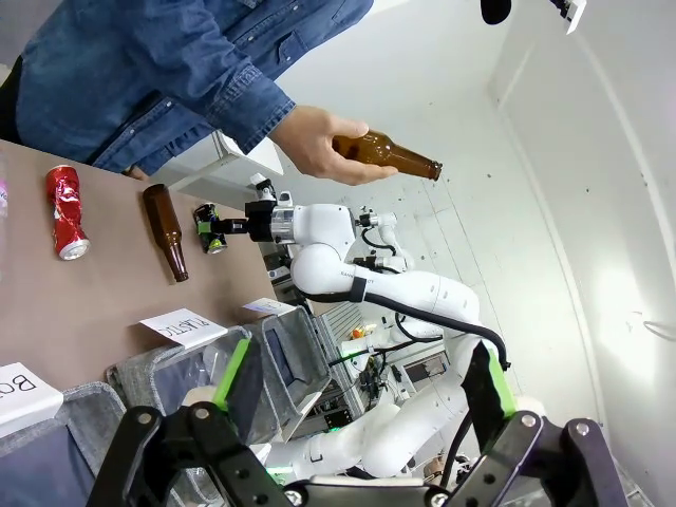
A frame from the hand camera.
Q: Q: distance between the spot at (37, 396) and the red can at (66, 201)? (Unit: cm) Format: JSON
A: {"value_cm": 27.6}
Q: I'd like the distance from the camera to the spot at (212, 357). (Unit: cm) Format: JSON
A: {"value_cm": 67.3}
Q: Which is more close to camera, the spot at (500, 470) or the red can at (66, 201)? Format: JSON
A: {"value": "spot at (500, 470)"}
Q: Depth reading at the spot at (119, 145)? (Unit: cm) Format: JSON
A: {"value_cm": 56.6}
Q: how far away is the spot at (205, 371) from the camera in this shot
(Unit: cm) Format: JSON
A: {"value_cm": 65.0}
Q: Not the pixel distance, the real one: how far is the spot at (500, 470) from the spot at (119, 145)? (Unit: cm) Format: JSON
A: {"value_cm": 71.0}
